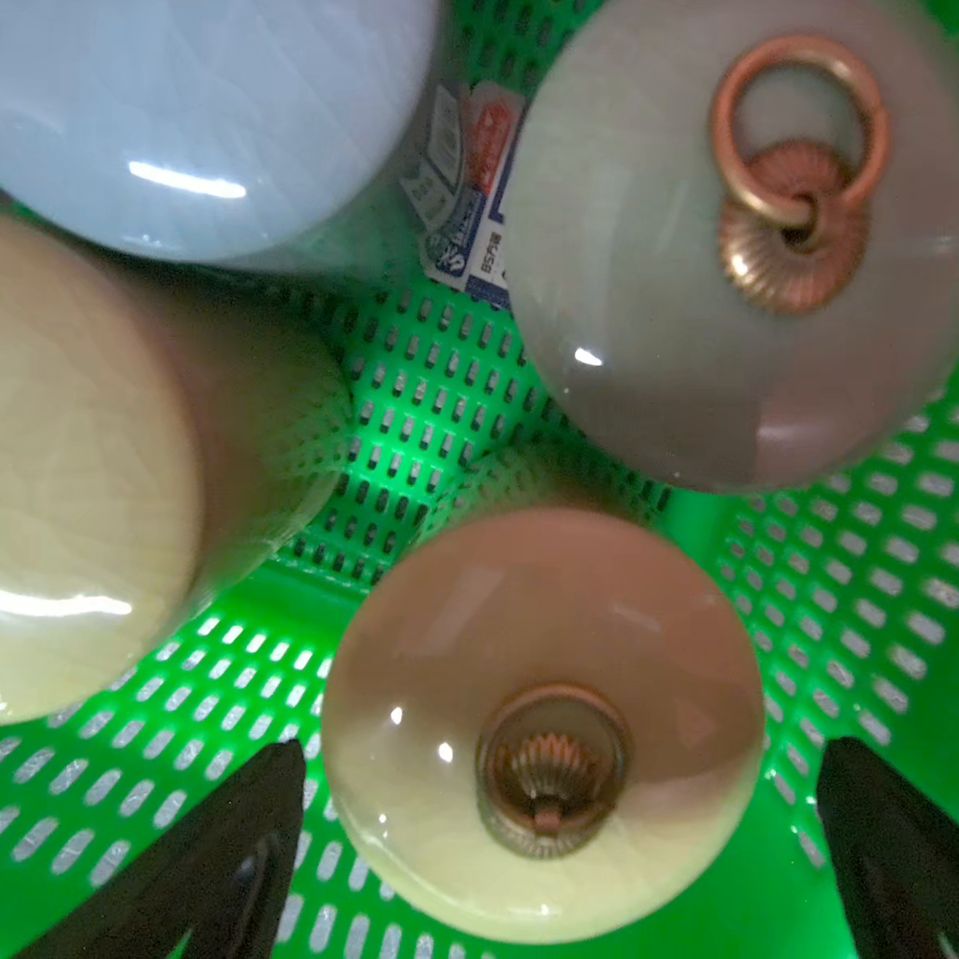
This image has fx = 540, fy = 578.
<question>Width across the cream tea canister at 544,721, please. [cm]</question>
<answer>Somewhere near 7.5 centimetres.</answer>
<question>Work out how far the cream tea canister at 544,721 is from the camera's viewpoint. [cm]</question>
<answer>Estimated at 8.3 centimetres.</answer>
